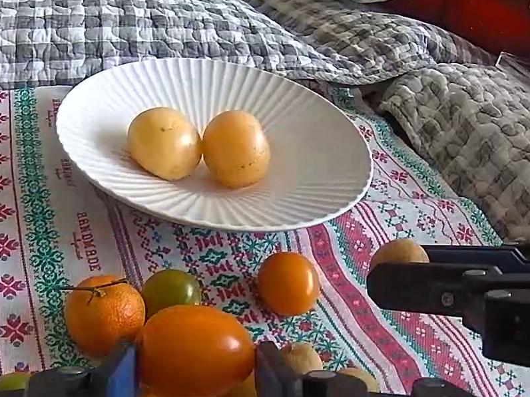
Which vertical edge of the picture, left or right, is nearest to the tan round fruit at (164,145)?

left

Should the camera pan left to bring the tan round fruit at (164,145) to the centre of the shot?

yes

